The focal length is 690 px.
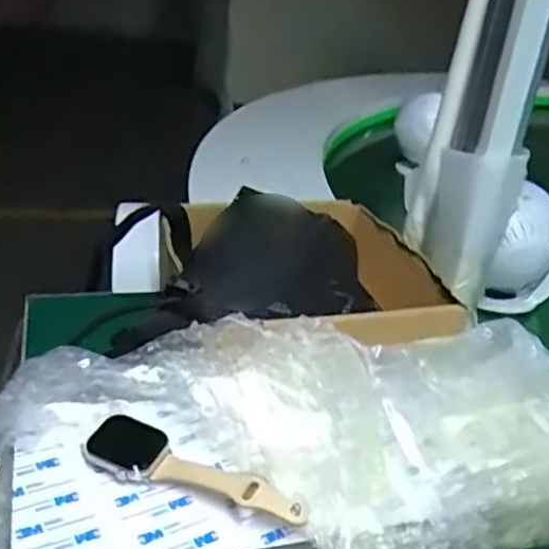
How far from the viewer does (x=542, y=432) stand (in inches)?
16.11

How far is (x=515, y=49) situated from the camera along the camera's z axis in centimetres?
51.0

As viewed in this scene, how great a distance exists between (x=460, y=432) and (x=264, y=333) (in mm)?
135

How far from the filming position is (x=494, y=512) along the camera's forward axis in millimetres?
379

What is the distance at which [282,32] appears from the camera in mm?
1201

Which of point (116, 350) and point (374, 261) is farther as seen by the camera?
point (374, 261)

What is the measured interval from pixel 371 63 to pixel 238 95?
0.297 m

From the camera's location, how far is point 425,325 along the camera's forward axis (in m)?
0.496

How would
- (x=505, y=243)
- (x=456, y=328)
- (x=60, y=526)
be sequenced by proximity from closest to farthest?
(x=60, y=526), (x=456, y=328), (x=505, y=243)

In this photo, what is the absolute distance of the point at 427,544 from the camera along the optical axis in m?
0.352

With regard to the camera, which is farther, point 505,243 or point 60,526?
point 505,243

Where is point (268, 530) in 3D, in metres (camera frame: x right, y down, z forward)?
(-0.003, 0.135, 0.359)

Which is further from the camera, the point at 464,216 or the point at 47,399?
the point at 464,216

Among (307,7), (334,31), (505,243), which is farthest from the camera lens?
(334,31)

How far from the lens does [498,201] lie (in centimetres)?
56.1

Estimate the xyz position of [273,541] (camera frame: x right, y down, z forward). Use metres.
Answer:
(-0.001, 0.138, 0.353)

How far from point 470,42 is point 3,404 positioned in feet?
1.457

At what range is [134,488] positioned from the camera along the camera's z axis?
1.223ft

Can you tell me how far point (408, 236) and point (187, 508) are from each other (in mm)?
370

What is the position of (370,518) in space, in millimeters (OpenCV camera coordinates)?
(51, 128, 358)

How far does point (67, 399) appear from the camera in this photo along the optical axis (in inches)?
16.39

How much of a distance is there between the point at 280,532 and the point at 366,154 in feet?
3.781

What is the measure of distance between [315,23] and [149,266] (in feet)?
2.339
